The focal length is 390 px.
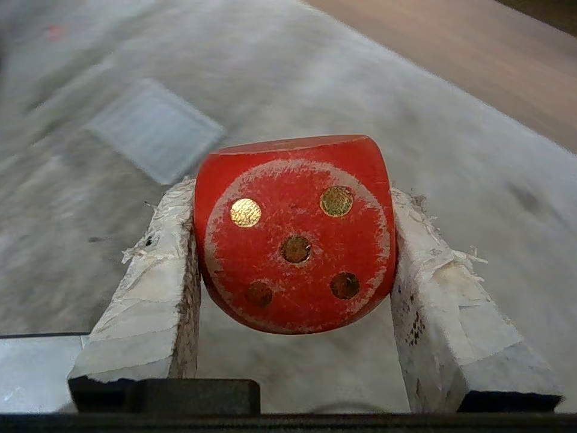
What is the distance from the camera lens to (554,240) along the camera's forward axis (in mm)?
704

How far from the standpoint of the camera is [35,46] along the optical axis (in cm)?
94.5

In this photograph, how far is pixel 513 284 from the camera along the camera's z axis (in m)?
0.677

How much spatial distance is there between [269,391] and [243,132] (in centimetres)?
50.2

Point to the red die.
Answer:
[294, 234]

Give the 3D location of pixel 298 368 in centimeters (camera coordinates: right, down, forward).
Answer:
(1.4, 24.8, 63.3)

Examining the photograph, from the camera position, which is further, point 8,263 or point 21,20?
point 21,20

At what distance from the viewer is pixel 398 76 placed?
0.857m

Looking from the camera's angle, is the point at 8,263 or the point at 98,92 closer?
the point at 8,263

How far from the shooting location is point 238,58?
0.898 meters

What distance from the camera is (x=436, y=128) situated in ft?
2.631

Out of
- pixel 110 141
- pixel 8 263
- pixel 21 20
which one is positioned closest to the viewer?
pixel 8 263

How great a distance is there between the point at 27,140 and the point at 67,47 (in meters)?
0.279

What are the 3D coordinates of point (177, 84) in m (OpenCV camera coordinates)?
(-0.258, -0.302, 0.874)

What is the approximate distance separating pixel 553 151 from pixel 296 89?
0.514m

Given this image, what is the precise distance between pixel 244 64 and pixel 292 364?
0.652m

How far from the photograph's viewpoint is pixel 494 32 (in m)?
0.900

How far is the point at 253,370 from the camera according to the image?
2.077ft
